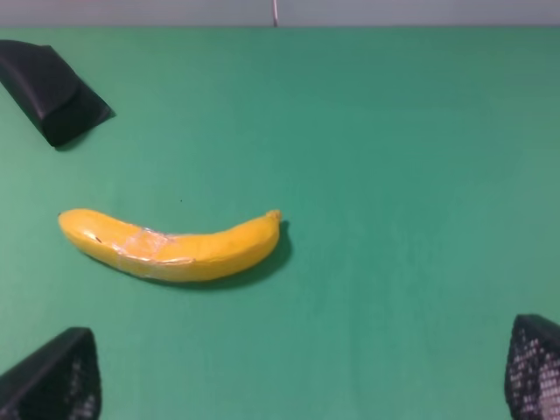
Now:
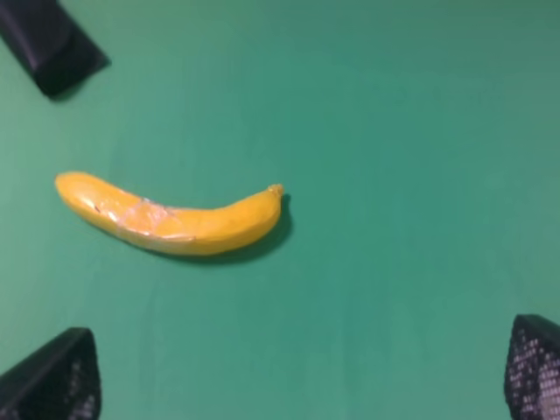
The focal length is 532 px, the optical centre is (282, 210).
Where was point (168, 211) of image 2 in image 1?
[168, 237]
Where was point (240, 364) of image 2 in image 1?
[242, 386]
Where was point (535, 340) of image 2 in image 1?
on the gripper
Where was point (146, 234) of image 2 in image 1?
[146, 260]
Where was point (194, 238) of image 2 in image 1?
[194, 260]
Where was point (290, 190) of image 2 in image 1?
[289, 216]
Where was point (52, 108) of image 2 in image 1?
[57, 156]
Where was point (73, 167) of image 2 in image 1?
[77, 207]
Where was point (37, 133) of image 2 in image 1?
[42, 178]
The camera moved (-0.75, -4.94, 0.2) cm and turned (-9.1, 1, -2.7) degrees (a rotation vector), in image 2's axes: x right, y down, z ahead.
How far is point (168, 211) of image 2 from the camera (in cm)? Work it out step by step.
Same point in image 1: (168, 237)
Lens distortion: small
Corrected for the turn = (168, 237) rotated by (9.1, -1, 2.7) degrees = (158, 147)
Shift in y = 147 - 211 = -64 px
Pixels from centre = 147 - 210 = -63 px
Depth = (focal length * move down - pixels from centre * move ahead) / shift = (532 * (-4.94) - (-63) * 0.2) / (-64) = (-2628.08 - (-12.6)) / (-64) = -2615.48 / (-64) = 40.9 cm
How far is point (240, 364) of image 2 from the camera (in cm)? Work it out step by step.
Same point in image 1: (242, 386)
Lens distortion: small
Corrected for the turn = (242, 386) rotated by (9.1, -1, 2.7) degrees = (228, 294)
Shift in y = 294 - 364 = -70 px
Pixels from centre = 294 - 210 = 84 px
Depth = (focal length * move down - pixels from centre * move ahead) / shift = (532 * (-4.94) - 84 * 0.2) / (-70) = (-2628.08 - 16.8) / (-70) = -2644.88 / (-70) = 37.8 cm
